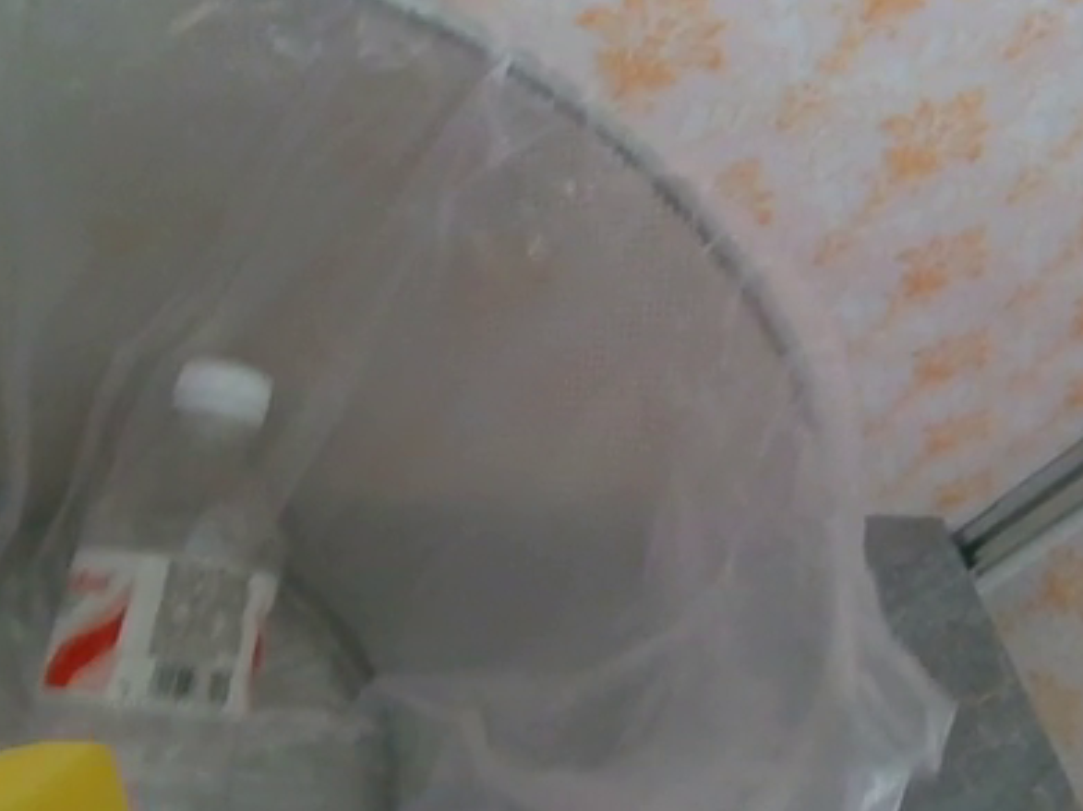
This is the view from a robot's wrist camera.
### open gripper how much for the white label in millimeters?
approx. 61 millimetres

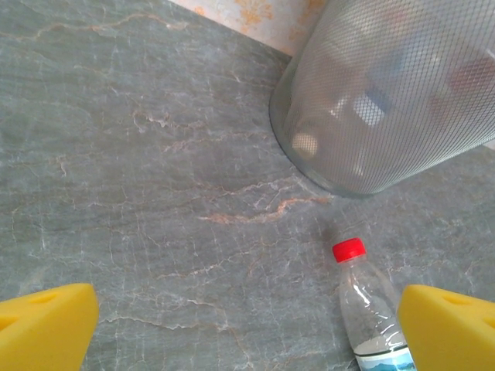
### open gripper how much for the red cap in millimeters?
approx. 18 millimetres

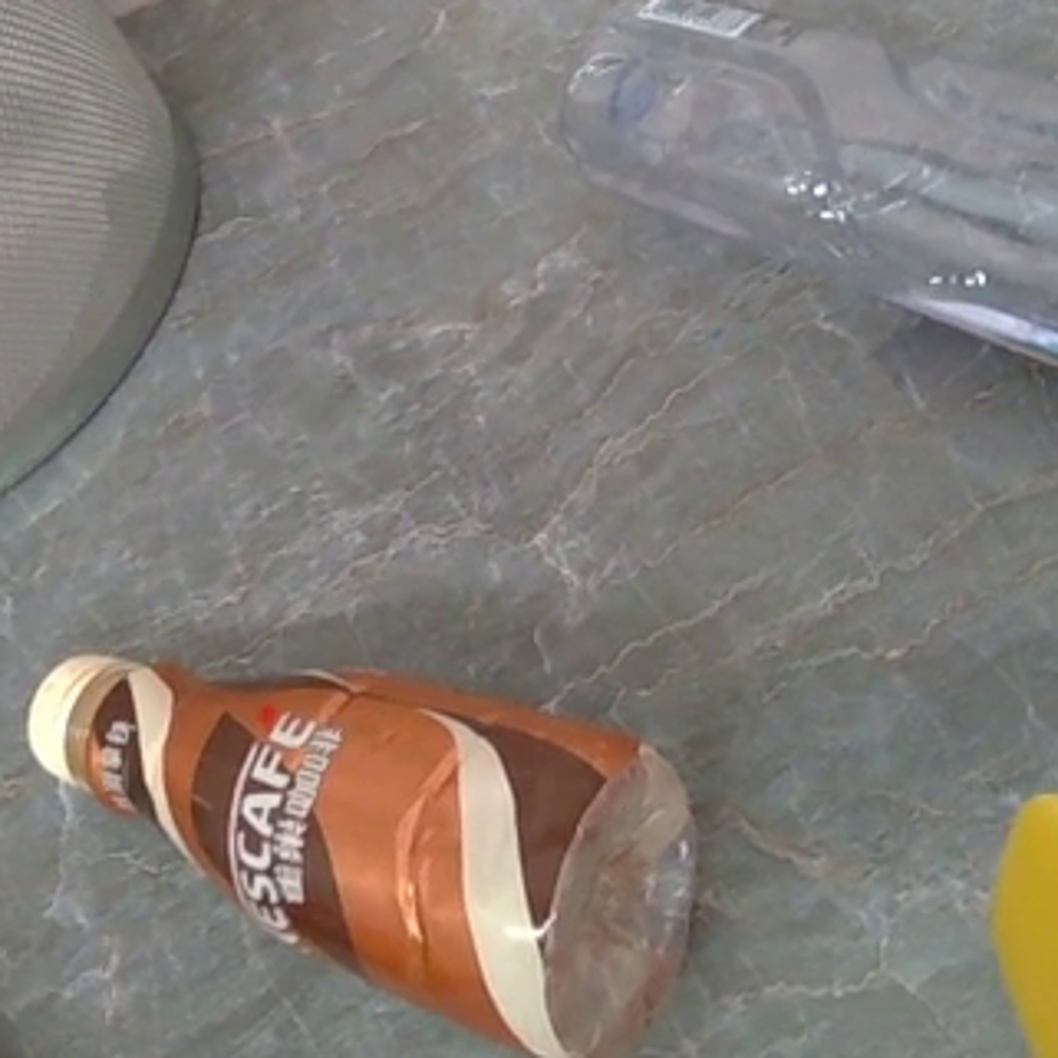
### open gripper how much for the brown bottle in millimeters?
approx. 53 millimetres

